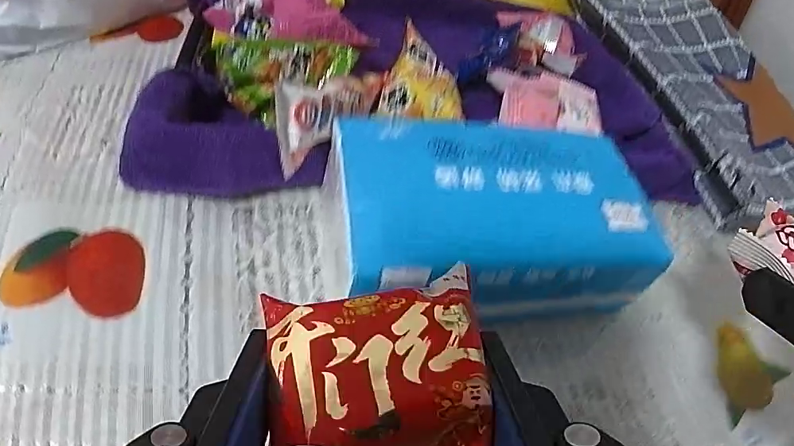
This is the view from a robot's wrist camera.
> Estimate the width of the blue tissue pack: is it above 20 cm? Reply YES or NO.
NO
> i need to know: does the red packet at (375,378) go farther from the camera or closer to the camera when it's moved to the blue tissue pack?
Farther
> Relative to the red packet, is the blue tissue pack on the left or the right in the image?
Right
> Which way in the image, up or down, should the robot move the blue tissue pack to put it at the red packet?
Down
